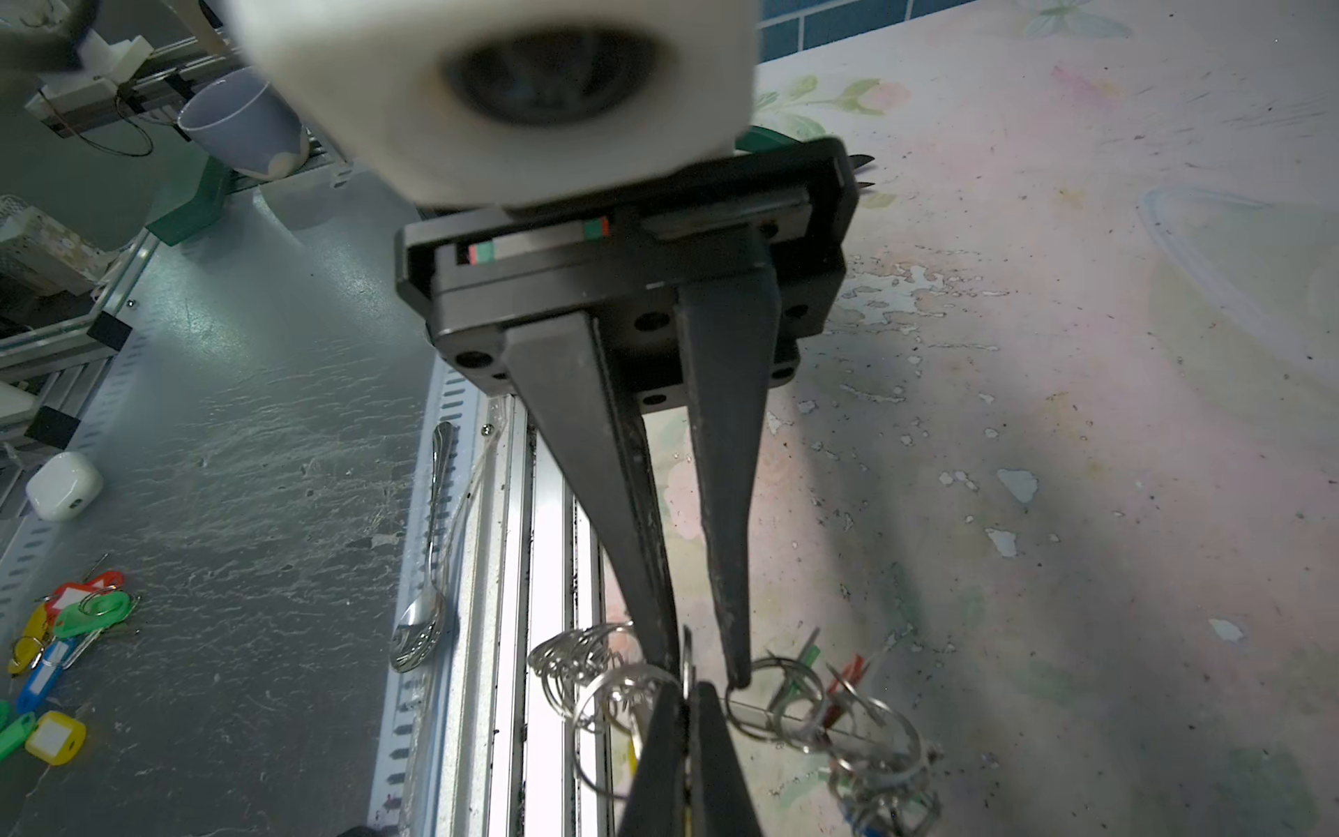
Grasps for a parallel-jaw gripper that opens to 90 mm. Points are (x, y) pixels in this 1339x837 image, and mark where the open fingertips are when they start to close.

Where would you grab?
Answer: [[372, 647], [478, 617]]

